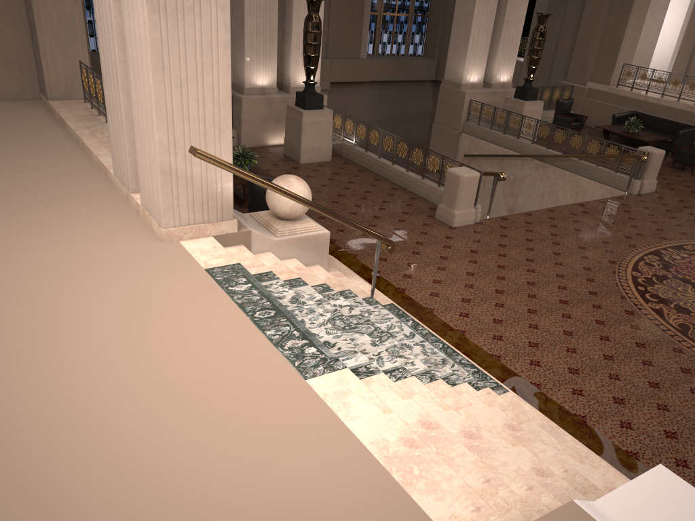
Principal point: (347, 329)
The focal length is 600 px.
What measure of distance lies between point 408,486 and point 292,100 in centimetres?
1071

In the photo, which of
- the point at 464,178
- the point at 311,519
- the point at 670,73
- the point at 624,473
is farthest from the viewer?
the point at 670,73

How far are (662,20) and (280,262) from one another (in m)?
20.8

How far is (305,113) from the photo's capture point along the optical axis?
1109 centimetres

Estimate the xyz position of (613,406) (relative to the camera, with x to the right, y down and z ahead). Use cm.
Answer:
(249, 73, 559)

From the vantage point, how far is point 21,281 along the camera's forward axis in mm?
4718

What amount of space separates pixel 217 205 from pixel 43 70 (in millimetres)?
5772

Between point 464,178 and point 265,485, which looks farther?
point 464,178

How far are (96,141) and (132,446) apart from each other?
5869 mm

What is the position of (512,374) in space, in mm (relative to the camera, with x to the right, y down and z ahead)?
(1626, 452, 5909)

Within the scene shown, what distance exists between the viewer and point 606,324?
6.97 m

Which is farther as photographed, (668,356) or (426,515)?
(668,356)

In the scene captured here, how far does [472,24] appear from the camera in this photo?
14.1m

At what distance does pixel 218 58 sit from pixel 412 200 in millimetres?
5588

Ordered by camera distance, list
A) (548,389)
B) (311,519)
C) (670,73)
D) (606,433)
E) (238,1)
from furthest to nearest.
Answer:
(670,73) → (238,1) → (548,389) → (606,433) → (311,519)

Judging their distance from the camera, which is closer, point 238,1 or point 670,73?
point 238,1

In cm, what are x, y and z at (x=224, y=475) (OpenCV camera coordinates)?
(-65, 77, 314)

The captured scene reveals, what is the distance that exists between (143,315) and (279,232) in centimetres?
225

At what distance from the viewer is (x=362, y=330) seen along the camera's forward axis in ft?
17.3

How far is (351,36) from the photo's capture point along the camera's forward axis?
19798mm

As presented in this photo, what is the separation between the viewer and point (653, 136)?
14389mm

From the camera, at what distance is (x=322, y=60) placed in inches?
759

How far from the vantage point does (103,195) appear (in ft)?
21.3
